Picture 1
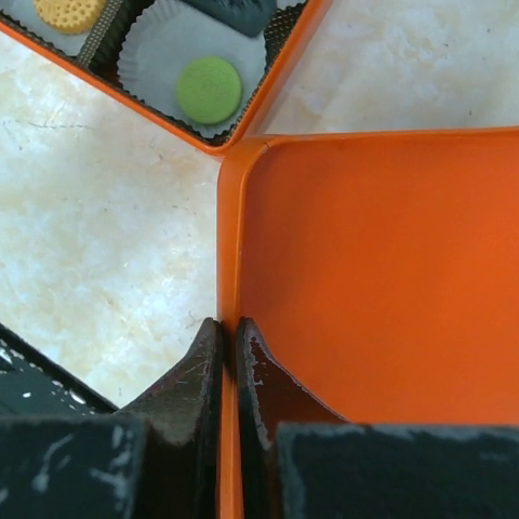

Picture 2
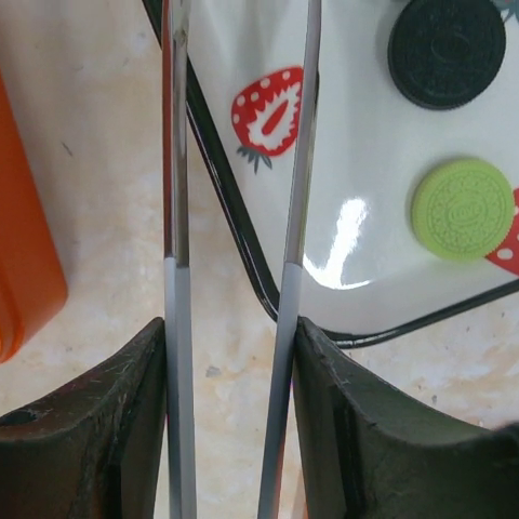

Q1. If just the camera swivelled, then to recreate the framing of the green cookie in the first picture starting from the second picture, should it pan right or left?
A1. right

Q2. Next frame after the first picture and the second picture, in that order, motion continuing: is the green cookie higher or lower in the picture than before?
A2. lower

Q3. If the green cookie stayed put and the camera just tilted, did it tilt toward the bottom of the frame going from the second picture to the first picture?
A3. yes

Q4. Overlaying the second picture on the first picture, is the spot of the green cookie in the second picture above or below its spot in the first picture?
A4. below

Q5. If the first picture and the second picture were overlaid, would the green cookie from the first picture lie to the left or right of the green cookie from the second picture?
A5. left

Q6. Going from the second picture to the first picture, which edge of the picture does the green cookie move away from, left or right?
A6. right

